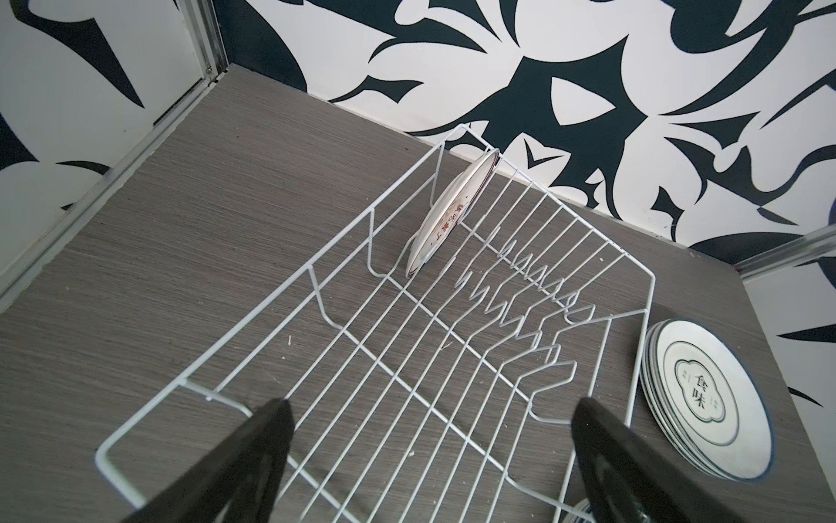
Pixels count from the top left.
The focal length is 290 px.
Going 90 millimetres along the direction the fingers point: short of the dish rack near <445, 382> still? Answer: yes
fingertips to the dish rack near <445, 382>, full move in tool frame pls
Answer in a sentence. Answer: Go 24 millimetres to the right, 203 millimetres down and 186 millimetres forward.
